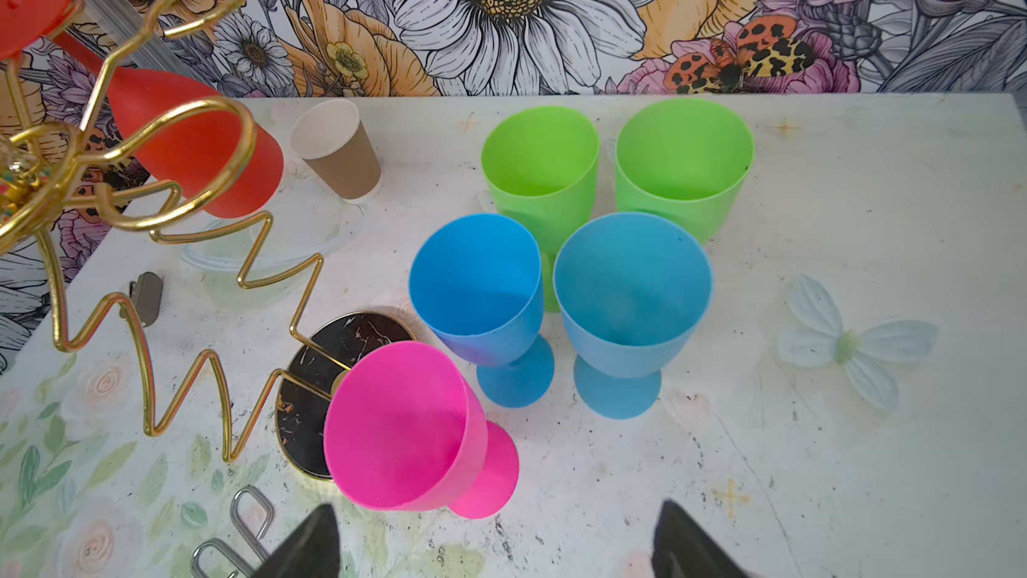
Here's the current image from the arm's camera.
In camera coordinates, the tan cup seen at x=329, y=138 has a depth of 20 inches.
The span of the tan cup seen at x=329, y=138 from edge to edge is 3 inches.
